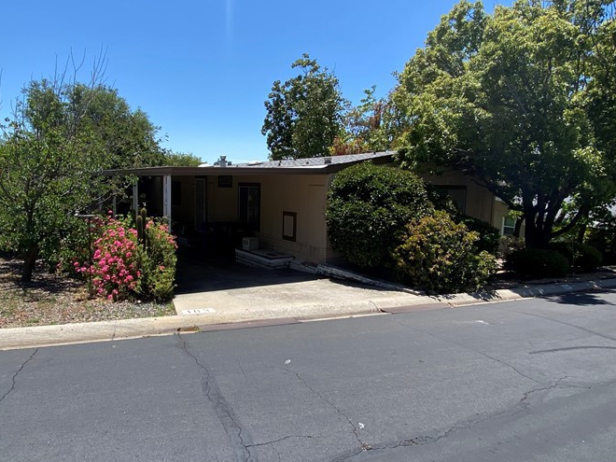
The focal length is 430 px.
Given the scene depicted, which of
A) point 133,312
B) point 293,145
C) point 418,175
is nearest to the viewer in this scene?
point 133,312

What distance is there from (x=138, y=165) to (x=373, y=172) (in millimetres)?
15009

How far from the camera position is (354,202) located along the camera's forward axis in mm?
10367

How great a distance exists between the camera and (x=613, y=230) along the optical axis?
16695 mm

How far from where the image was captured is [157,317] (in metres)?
6.53

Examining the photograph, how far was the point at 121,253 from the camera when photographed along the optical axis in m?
7.62

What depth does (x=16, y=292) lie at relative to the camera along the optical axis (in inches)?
291

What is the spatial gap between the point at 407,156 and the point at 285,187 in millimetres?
3584

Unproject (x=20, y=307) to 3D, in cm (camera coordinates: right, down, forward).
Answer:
(-459, 122, 649)

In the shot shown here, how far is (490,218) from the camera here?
52.1 feet

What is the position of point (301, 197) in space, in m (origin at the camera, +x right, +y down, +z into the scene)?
(-0.21, -0.97, 12.43)

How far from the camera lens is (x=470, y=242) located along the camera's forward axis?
9929mm

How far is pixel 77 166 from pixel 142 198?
1078 centimetres

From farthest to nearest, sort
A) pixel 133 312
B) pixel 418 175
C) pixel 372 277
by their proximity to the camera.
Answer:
pixel 418 175 → pixel 372 277 → pixel 133 312

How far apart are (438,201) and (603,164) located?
12.8 feet

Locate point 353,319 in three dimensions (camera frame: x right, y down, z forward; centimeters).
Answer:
(73, 148, 745)

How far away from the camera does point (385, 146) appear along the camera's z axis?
2198cm

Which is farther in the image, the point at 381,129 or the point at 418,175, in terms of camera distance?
the point at 381,129

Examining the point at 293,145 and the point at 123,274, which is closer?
the point at 123,274

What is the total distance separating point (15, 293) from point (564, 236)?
17.5 meters

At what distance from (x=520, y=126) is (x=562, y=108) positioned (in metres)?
0.91

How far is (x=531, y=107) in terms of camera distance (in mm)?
10923
